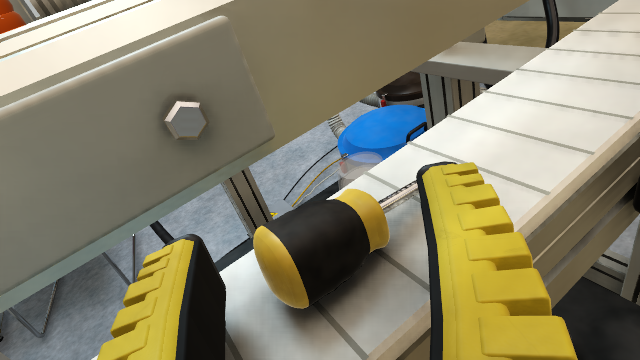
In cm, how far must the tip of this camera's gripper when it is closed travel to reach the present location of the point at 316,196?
61.6

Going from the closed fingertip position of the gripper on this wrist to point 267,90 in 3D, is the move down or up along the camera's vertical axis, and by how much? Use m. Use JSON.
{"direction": "up", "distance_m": 0.036}

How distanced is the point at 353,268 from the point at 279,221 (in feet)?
0.109

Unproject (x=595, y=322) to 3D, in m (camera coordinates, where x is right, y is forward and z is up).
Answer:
(0.305, 0.417, -0.158)

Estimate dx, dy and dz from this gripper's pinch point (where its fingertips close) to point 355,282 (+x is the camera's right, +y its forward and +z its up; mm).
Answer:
(16, 11, -20)

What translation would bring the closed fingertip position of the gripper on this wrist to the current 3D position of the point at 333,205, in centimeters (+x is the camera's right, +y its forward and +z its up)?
(0.7, 0.8, 1.1)

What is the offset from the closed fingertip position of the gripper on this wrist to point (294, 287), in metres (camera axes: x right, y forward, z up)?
(-0.007, -0.008, -0.016)

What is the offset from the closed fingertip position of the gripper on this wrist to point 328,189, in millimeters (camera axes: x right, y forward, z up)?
(19, 623, 2)

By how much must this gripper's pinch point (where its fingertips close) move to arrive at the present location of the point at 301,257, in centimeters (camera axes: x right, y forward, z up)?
(-0.5, -0.9, -0.5)

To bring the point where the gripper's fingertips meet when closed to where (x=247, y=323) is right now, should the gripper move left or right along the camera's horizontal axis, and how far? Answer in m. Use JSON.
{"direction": "left", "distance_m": 0.027}

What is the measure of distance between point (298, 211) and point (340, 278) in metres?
0.030

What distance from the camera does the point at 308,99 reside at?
6.6 cm

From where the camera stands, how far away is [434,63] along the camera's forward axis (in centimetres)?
46.3

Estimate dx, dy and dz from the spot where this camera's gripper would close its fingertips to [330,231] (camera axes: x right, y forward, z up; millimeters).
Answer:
(5, -3, 3)

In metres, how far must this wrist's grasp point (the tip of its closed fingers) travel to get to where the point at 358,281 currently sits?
0.028

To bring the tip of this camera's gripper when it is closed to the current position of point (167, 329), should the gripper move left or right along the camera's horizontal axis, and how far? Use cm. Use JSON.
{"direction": "left", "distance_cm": 3.6}

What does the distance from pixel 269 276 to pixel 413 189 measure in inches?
2.92

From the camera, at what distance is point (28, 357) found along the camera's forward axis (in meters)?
1.604

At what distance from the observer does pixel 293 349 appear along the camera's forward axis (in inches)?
5.29

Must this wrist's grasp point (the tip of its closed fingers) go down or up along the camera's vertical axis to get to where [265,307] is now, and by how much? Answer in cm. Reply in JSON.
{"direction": "down", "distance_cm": 3.0}
